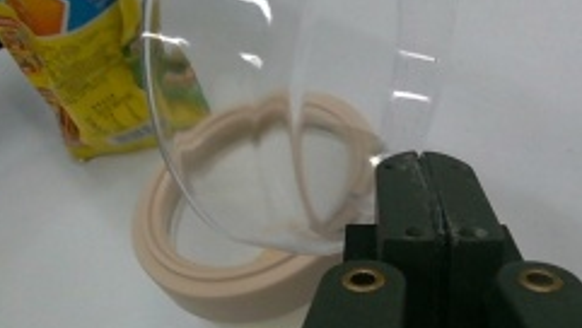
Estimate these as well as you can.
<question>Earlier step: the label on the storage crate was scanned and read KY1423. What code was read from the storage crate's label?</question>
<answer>KY1423</answer>
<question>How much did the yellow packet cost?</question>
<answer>Can't tell from the photo.</answer>
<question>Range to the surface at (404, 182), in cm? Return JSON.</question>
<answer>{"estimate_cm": 10.1}</answer>
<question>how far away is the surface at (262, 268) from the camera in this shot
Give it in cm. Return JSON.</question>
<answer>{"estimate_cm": 13.9}</answer>
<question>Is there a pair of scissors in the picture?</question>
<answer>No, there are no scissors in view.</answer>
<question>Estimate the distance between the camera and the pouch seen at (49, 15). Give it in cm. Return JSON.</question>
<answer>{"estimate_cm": 27.6}</answer>
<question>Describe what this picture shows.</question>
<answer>A dark gripper is next to a clear, see-through object above a beige ring on a pale surface, with a colourful yellow packet behind.</answer>
